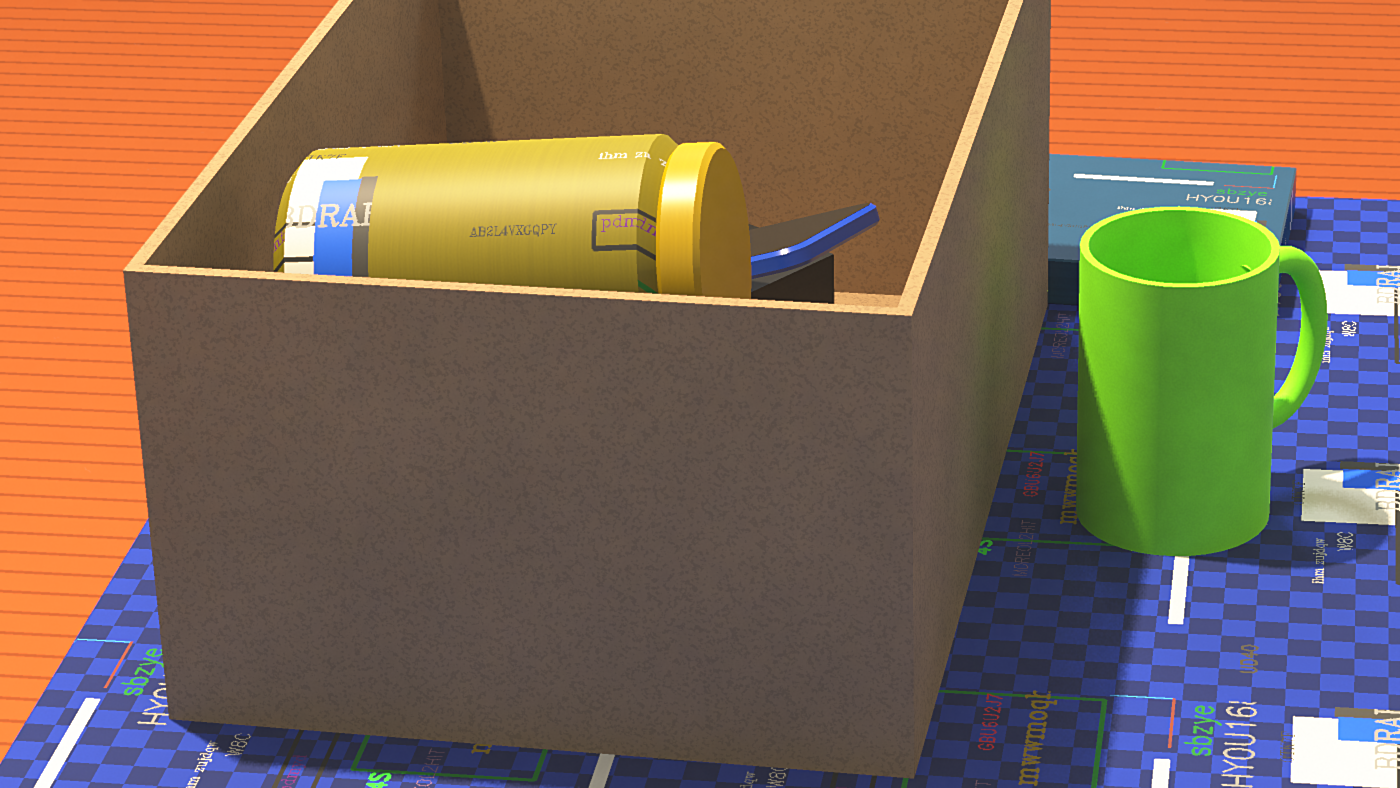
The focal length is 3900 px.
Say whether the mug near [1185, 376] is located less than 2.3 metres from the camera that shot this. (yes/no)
Yes.
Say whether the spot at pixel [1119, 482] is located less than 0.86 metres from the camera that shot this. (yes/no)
No.
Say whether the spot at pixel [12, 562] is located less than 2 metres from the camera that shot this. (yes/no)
No.
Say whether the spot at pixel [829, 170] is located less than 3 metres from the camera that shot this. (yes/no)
Yes.
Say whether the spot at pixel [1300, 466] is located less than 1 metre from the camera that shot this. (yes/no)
No.
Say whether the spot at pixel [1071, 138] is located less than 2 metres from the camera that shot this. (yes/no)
No.
